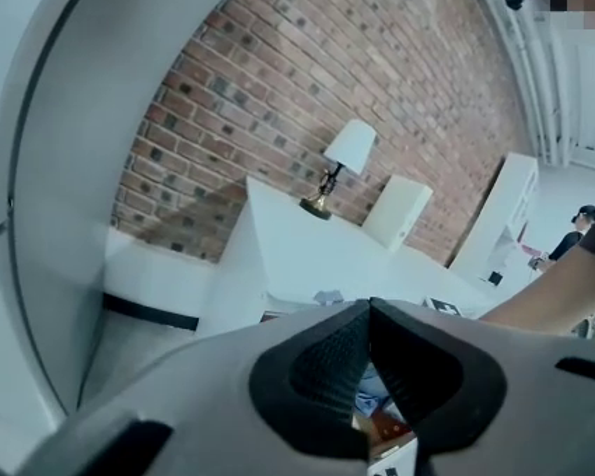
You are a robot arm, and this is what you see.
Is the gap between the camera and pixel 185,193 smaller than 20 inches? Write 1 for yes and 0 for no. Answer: 0
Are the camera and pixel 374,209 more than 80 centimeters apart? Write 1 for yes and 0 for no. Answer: 1
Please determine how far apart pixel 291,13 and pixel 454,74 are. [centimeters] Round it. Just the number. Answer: 98
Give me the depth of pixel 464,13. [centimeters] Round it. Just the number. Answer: 53
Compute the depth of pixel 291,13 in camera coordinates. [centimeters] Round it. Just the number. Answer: 51
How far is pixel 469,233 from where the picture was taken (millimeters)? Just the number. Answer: 1573
